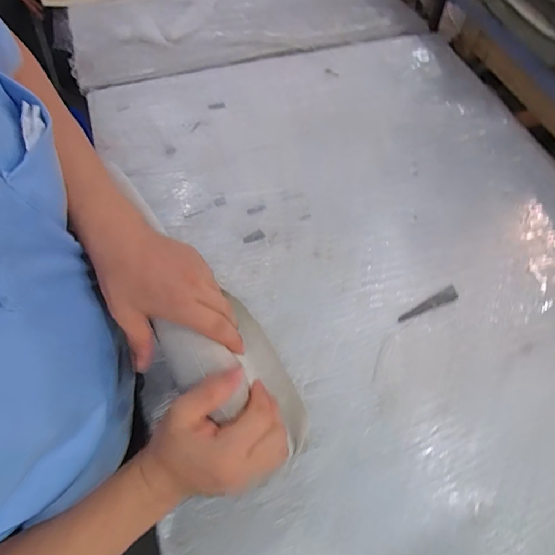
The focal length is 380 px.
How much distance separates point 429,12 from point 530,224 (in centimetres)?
95.5

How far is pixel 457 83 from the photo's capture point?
1.21 metres

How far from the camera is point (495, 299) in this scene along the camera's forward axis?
0.83 meters

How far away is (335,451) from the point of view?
2.289ft

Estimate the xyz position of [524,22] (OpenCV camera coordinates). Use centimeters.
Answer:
(70.5, -72.5, 108.6)

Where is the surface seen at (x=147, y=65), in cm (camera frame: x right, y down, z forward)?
(-41.7, -67.8, 122.2)

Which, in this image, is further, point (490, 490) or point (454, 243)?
point (454, 243)

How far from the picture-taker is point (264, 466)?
339mm

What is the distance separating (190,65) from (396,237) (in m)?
0.86

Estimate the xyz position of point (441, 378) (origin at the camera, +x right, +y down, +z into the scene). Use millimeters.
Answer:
(328, 202, 762)

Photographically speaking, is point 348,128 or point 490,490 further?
point 348,128

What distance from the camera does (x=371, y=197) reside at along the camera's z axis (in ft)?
3.21

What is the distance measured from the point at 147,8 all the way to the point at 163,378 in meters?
1.26

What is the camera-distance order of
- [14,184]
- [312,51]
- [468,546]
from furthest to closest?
[312,51]
[468,546]
[14,184]

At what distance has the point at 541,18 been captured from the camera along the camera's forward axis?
1.04 meters

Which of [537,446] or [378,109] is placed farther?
[378,109]

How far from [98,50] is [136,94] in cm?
26.9

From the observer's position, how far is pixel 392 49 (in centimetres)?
127.8

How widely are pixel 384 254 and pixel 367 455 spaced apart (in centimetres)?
43.2

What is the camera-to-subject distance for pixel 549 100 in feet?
3.58

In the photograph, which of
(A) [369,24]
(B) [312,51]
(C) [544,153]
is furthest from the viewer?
(A) [369,24]

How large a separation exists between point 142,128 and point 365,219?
670mm

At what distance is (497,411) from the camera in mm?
740
